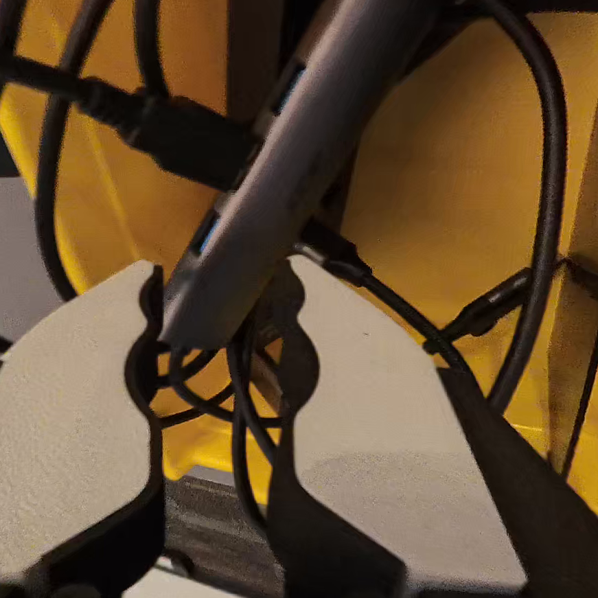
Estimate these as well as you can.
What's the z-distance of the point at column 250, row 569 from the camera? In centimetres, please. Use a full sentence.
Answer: The point at column 250, row 569 appears at a camera distance of 241.1 centimetres.
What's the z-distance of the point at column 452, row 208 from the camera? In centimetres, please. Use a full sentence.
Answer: The point at column 452, row 208 appears at a camera distance of 22.9 centimetres.
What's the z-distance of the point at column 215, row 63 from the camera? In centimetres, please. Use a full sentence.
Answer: The point at column 215, row 63 appears at a camera distance of 21.3 centimetres.
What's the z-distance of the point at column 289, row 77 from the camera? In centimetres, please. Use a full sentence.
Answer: The point at column 289, row 77 appears at a camera distance of 13.3 centimetres.
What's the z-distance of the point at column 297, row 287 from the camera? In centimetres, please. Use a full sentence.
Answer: The point at column 297, row 287 appears at a camera distance of 11.7 centimetres.
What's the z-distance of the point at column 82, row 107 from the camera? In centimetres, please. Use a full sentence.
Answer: The point at column 82, row 107 appears at a camera distance of 10.4 centimetres.
